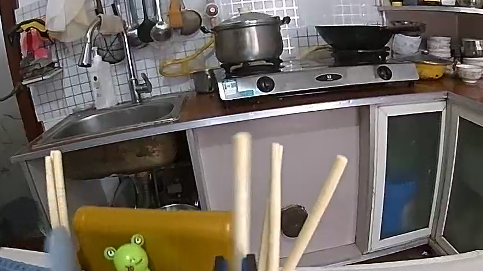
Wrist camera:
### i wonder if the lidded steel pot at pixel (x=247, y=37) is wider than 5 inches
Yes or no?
Yes.

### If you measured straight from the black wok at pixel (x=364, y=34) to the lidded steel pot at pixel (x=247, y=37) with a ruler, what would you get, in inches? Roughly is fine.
16 inches.

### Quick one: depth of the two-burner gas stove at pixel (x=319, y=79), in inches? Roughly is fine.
40 inches.

